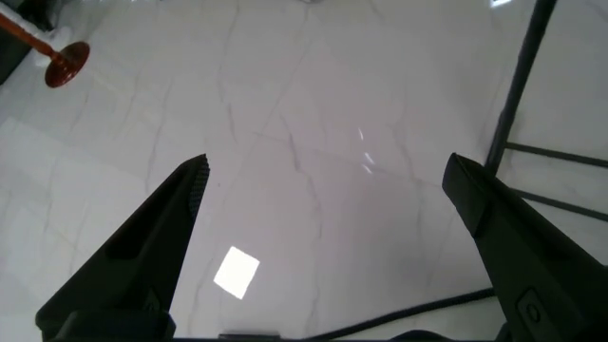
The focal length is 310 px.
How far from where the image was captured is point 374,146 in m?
1.087

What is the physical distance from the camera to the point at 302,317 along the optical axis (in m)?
0.956

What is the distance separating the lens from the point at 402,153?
1.044 meters

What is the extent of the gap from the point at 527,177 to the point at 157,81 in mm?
1678

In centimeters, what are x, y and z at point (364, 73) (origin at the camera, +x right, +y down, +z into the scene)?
(24.4, -38.6, 121.3)

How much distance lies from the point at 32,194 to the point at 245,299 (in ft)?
4.632

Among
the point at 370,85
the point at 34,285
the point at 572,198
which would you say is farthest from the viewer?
the point at 34,285

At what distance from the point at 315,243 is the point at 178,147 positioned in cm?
79.1

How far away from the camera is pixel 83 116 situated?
68.88 inches

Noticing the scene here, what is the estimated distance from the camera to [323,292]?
0.964 metres

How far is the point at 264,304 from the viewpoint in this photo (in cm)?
101.0

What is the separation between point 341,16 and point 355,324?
122.0 cm

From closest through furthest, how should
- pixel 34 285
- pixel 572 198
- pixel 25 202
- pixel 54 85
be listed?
1. pixel 572 198
2. pixel 34 285
3. pixel 25 202
4. pixel 54 85

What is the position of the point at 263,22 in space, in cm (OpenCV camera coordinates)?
(-18.9, -74.1, 152.8)

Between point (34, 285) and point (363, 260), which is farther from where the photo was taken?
point (34, 285)

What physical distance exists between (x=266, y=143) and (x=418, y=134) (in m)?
0.571

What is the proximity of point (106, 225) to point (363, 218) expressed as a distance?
1.114 meters

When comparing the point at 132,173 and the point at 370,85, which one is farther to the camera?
the point at 132,173

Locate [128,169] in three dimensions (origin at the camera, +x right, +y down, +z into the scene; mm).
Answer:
(-810, -13, 1448)

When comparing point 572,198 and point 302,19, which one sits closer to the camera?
point 572,198

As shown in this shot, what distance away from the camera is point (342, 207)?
104.5 centimetres

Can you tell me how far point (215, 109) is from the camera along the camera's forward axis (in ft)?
4.647

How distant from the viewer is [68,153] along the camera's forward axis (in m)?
1.658
